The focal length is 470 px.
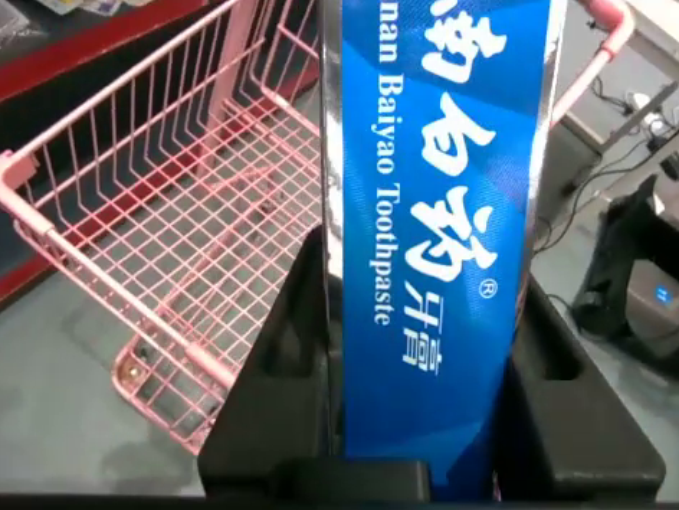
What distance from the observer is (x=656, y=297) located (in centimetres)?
126.1

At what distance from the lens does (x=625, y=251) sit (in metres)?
1.469

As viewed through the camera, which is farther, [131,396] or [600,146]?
[600,146]

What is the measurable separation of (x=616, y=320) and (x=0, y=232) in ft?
5.049

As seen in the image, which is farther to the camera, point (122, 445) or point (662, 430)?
point (662, 430)

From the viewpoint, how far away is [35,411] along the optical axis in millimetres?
988

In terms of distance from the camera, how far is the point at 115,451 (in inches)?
39.43

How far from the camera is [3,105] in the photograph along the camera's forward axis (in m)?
0.746

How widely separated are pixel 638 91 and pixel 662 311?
127.6cm

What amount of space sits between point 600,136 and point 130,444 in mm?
1923

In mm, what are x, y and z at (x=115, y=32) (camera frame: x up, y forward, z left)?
(383, 825, 385)

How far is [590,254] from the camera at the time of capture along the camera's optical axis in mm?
1574

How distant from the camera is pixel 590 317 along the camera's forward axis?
1.382m

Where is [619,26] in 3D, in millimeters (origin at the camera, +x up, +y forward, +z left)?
(259, 517, -316)

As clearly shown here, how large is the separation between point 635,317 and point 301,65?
1.192 m

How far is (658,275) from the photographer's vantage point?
4.249ft

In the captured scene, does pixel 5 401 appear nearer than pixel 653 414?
Yes
